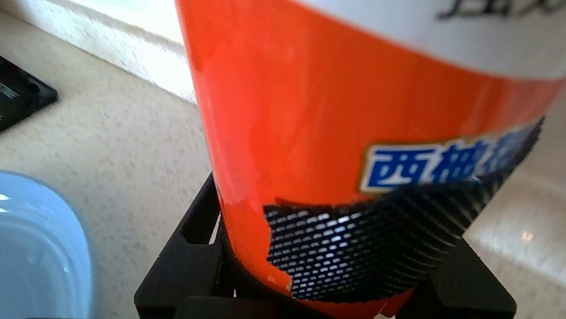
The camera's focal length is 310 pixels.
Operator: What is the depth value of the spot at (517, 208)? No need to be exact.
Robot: From the viewpoint of this photo, the spot at (517, 208) is 0.16 m away.
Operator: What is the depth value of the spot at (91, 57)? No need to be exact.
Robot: From the viewpoint of this photo, the spot at (91, 57) is 0.31 m away.
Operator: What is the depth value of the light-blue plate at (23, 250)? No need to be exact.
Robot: From the viewpoint of this photo, the light-blue plate at (23, 250) is 0.17 m away.
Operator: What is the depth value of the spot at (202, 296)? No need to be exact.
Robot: From the viewpoint of this photo, the spot at (202, 296) is 0.07 m away.
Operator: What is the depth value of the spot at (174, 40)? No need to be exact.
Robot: From the viewpoint of this photo, the spot at (174, 40) is 0.24 m away.
